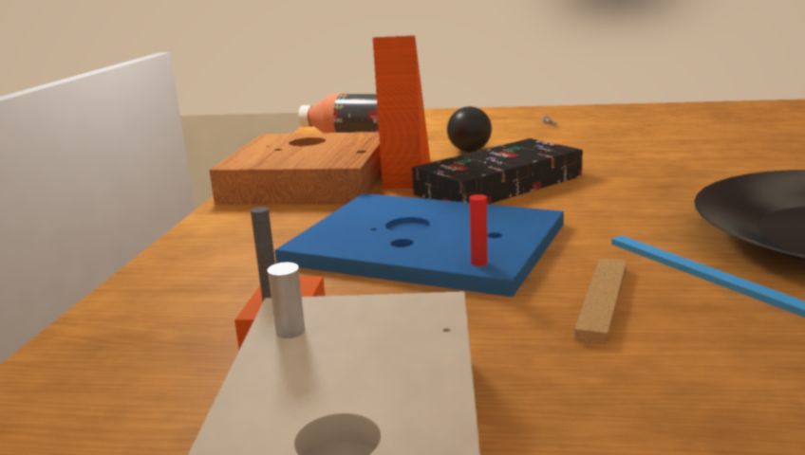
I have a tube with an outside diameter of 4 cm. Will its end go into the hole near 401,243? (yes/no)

No

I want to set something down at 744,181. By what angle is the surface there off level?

Roughly 23°

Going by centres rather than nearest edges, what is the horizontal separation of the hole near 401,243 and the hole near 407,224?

Roughly 4 cm

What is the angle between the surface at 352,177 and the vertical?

Roughly 0°

